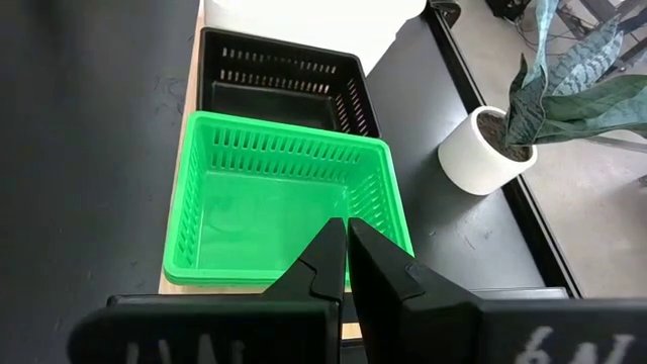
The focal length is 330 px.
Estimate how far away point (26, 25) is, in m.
0.355
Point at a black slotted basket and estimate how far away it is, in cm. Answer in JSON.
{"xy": [270, 80], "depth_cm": 34.2}
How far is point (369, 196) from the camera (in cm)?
27.1
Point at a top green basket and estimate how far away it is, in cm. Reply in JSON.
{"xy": [273, 176], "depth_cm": 28.7}
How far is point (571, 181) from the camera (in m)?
2.089
